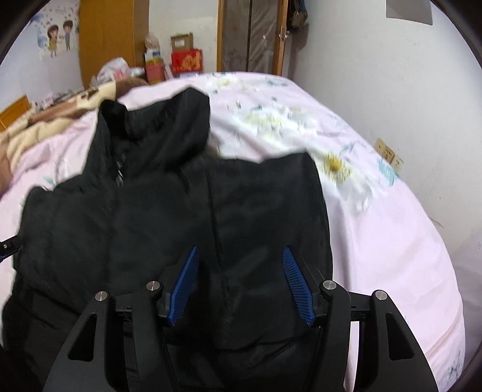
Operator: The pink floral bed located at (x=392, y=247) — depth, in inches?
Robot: about 6.5 inches
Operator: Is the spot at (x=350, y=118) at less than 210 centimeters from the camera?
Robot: yes
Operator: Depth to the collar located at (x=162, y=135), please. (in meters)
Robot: about 0.257 meters
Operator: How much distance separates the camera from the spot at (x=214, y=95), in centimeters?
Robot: about 57.8 centimeters
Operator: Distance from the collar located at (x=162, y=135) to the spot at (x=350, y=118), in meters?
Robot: about 1.401 meters
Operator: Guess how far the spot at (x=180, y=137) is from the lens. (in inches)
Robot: about 9.8 inches
